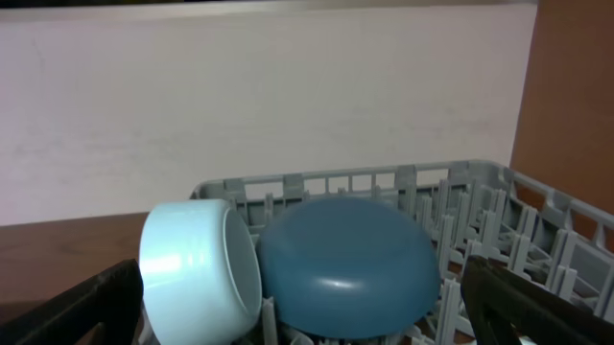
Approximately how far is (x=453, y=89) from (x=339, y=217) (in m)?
0.44

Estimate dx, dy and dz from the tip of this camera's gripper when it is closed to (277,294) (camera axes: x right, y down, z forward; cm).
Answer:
(-2.3, 7.4, 17.8)

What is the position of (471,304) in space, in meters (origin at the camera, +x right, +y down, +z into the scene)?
(0.042, 0.033, 0.077)

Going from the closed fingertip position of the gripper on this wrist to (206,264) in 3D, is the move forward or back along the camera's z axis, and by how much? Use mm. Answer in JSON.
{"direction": "forward", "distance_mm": 93}

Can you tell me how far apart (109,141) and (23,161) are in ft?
0.52

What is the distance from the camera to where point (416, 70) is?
600 millimetres

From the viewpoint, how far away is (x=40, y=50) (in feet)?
1.68

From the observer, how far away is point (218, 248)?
19.4 centimetres

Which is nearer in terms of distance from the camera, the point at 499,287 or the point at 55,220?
the point at 499,287

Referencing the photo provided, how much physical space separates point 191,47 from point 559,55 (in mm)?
656

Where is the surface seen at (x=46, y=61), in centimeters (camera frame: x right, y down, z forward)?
(-43.3, -18.4, 51.8)

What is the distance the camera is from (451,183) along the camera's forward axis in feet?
1.70

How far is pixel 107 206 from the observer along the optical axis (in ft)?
2.00

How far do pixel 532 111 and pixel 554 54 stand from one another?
0.11 metres

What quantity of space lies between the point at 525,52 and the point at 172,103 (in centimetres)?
69.3

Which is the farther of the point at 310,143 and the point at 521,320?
the point at 310,143

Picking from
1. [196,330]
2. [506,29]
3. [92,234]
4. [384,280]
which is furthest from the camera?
[506,29]

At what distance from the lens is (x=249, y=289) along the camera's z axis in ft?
0.74

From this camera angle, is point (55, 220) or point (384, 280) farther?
point (55, 220)

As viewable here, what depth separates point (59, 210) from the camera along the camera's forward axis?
60.1cm

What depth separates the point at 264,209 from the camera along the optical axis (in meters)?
0.51

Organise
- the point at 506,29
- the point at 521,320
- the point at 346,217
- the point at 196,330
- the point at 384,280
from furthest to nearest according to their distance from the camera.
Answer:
the point at 506,29, the point at 346,217, the point at 384,280, the point at 196,330, the point at 521,320

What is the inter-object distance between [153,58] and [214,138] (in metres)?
0.17

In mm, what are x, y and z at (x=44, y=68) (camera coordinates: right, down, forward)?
(-439, -173, 521)

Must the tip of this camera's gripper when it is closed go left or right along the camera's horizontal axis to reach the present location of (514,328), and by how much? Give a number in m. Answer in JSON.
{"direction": "right", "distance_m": 0.043}

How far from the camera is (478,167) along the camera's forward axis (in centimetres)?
52.0

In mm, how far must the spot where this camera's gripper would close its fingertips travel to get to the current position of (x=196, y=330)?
130
